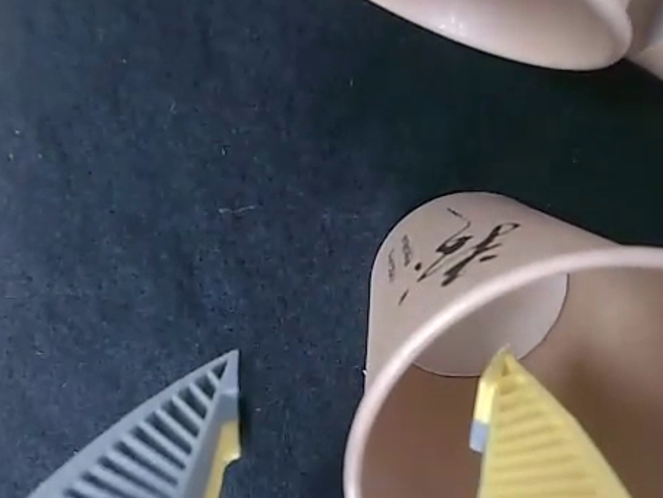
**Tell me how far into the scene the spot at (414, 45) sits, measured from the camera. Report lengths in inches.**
6.5 inches.

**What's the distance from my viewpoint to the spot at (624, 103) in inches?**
I'd say 6.8 inches.

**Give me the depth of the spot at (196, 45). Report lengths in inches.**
Estimated at 6.4 inches.

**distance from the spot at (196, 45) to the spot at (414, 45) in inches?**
Looks like 2.1 inches.

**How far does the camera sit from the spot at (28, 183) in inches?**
About 6.8 inches.

